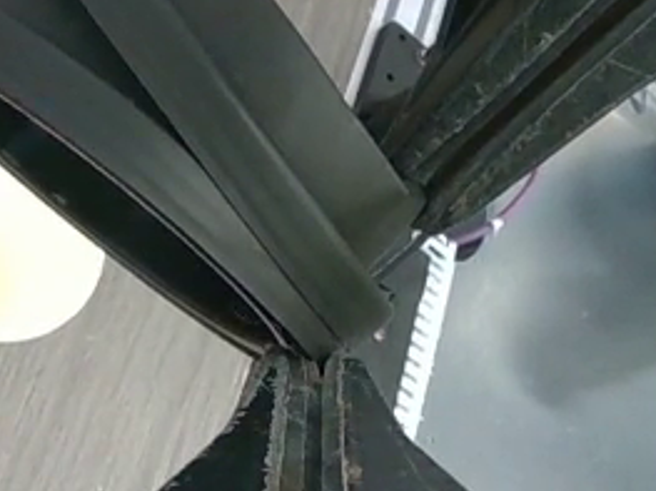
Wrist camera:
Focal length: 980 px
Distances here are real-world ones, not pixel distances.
> Pixel (350, 469) and pixel (96, 434): distance? Roughly is fine.
42cm.
> Depth to pixel (238, 85), please. Roughly is fine.
13cm.
> Give the depth of pixel (283, 482) relative to the camera. Roughly is fine.
9cm.
> For pixel (96, 434) and pixel (81, 56), whose distance to the camera is larger?
Pixel (96, 434).
> How far away does pixel (245, 120) sit from the point where this was shot? Roughly is fine.
12cm.
